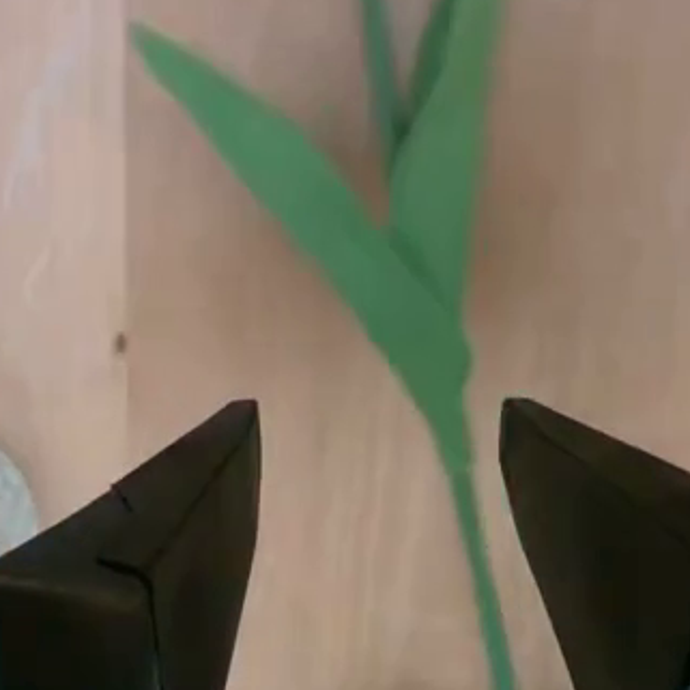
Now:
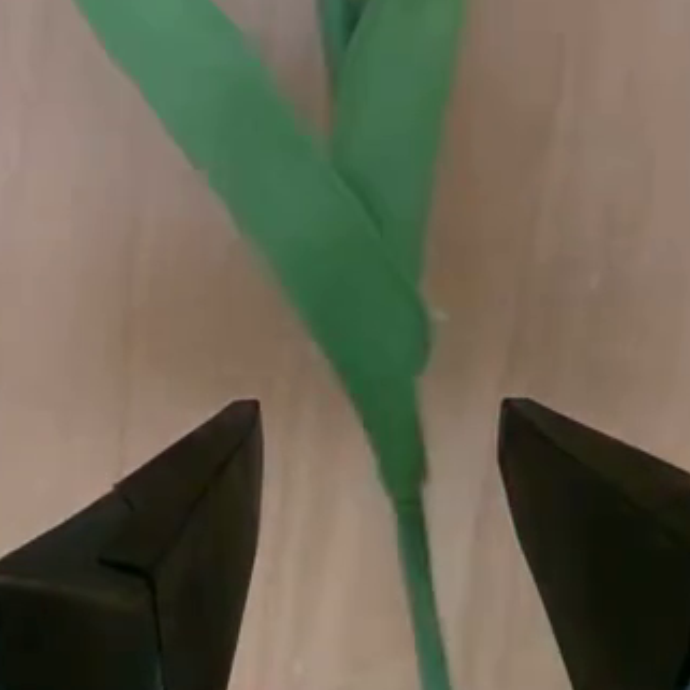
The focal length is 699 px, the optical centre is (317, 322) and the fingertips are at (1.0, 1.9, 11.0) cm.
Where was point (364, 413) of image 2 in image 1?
[425, 411]
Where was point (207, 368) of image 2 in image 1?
[306, 385]
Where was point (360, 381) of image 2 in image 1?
[419, 390]
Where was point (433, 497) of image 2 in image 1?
[480, 474]
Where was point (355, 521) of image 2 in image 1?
[421, 493]
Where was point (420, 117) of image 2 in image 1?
[454, 191]
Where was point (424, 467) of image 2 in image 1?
[473, 450]
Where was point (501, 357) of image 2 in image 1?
[531, 363]
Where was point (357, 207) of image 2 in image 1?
[404, 268]
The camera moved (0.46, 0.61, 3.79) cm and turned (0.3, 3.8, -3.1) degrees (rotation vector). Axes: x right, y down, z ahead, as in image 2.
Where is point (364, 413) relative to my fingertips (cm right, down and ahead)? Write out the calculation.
Same point in image 1: (425, 411)
Lens distortion: small
Corrected for the turn = (425, 411) rotated by (-0.3, -3.8, 3.1) degrees = (373, 418)
Disparity in x = 373 - 364 = 9 px, too small to triangulate
Depth by eye ≈ 12.0 cm
Right of the camera = (x - centre x) · depth / focal length = (364 - 317) · 12.0 / 699 = 0.8 cm
Down from the camera = (y - centre y) · depth / focal length = (413 - 322) · 12.0 / 699 = 1.6 cm
From the fingertips = (right, down, depth) - fingertips = (0.8, 1.6, 12.0) - (1.0, 1.9, 11.0) = (-0.2, -0.3, 1.0) cm
Between the fingers? maybe
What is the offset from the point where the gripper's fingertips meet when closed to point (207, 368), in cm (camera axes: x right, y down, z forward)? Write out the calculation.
Same point in image 1: (306, 385)
Lens distortion: small
Corrected for the turn = (306, 385) rotated by (-0.3, -3.8, 3.1) degrees = (256, 387)
Disparity in x = 256 - 207 = 49 px
Pixels from centre = 256 - 317 = -61 px
Depth = (focal length · move right - pixels from centre · move ahead) / disparity = (699 · 0.46 - (-61) · 3.79) / 49 = (321.54 - (-231.19)) / 49 = 552.73 / 49 = 11.3 cm
Right of the camera = (x - centre x) · depth / focal length = (207 - 317) · 11.3 / 699 = -1.8 cm
Down from the camera = (y - centre y) · depth / focal length = (368 - 322) · 11.3 / 699 = 0.7 cm
From the fingertips = (right, down, depth) - fingertips = (-1.8, 0.7, 11.3) - (1.0, 1.9, 11.0) = (-2.8, -1.2, 0.3) cm
Between the fingers? maybe
